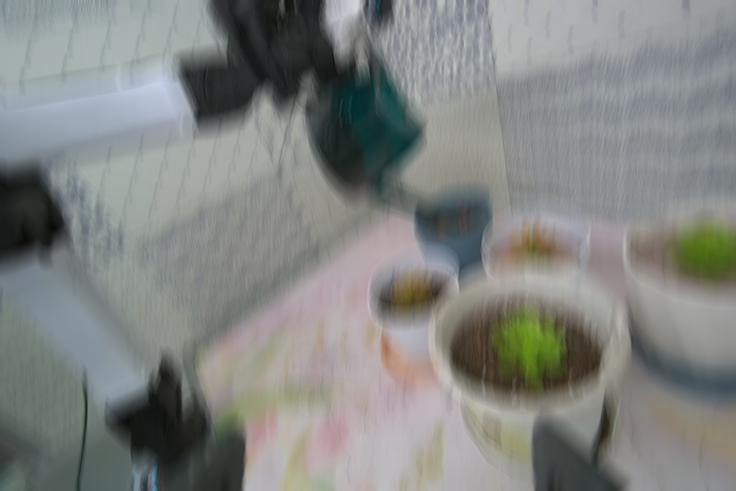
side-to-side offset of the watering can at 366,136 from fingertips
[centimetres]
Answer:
3.0 centimetres left.
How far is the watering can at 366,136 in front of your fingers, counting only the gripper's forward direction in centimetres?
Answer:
Approx. 42.3 centimetres.
